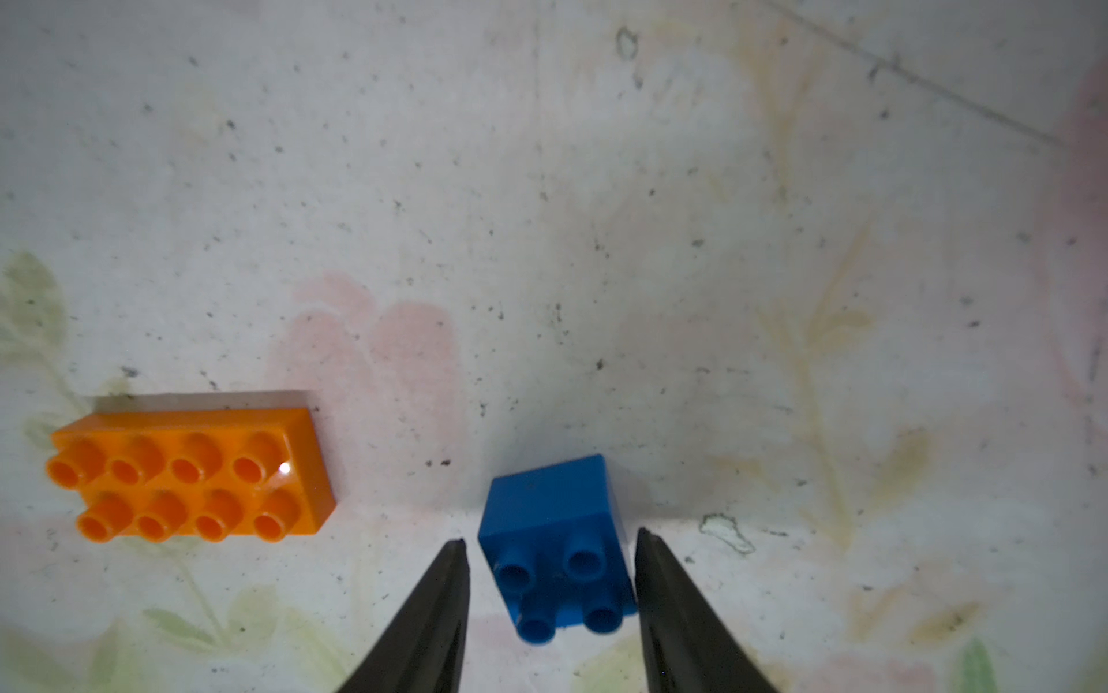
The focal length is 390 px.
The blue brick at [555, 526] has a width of 0.029 m.
